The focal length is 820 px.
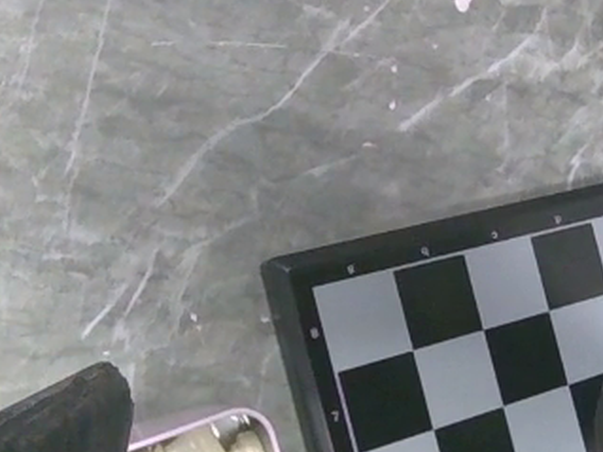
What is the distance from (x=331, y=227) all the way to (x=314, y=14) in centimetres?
8.9

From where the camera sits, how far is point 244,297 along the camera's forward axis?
0.31 meters

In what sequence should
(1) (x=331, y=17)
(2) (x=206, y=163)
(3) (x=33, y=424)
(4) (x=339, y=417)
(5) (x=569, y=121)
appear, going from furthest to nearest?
(5) (x=569, y=121), (1) (x=331, y=17), (2) (x=206, y=163), (4) (x=339, y=417), (3) (x=33, y=424)

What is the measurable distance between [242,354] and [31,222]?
8.9 cm

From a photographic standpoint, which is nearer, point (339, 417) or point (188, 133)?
point (339, 417)

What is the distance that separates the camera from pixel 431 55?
35.3 cm

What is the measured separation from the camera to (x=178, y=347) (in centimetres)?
30.5

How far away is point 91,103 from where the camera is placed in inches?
12.33

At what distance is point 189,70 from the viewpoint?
1.065ft

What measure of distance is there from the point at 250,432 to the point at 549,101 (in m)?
0.20

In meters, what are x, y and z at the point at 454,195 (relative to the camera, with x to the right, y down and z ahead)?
(0.066, -0.013, 0.344)

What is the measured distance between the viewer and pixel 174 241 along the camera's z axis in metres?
0.31

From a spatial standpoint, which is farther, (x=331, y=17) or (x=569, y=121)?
(x=569, y=121)

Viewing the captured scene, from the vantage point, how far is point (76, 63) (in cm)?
31.4

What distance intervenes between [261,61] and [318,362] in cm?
12.1

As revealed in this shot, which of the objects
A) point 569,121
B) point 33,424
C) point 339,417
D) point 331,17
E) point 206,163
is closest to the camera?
point 33,424

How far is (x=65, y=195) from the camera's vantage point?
30.5cm

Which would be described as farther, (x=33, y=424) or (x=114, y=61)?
(x=114, y=61)

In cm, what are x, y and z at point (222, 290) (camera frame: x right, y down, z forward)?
(-2.9, 2.5, 31.3)

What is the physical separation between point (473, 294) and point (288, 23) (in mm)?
132

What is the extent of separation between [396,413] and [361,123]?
11.8 cm

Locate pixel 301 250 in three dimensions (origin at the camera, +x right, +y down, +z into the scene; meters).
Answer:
(0.001, 0.010, 0.309)

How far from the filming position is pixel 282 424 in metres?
0.31
